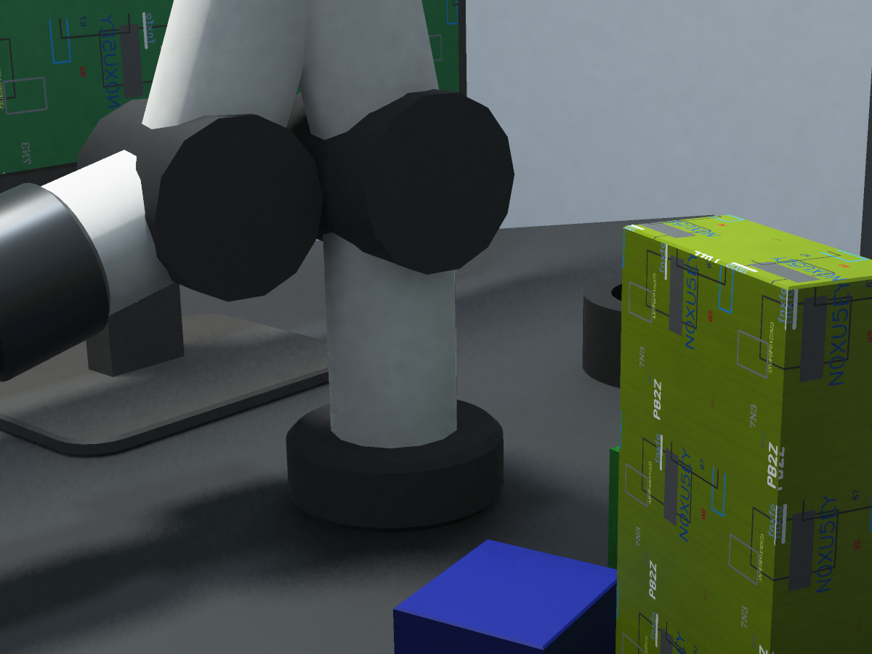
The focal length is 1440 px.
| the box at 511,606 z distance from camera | 0.52 m |
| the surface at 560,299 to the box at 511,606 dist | 0.57 m |
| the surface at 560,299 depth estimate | 1.07 m |
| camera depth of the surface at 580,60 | 4.28 m |
